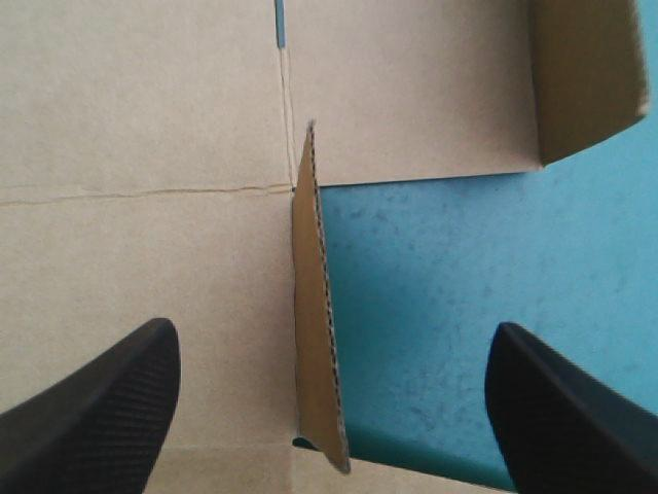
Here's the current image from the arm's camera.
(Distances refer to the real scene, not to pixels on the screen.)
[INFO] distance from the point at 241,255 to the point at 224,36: 9.4 cm.
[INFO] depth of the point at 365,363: 20.8 cm.
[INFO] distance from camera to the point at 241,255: 21.3 cm.
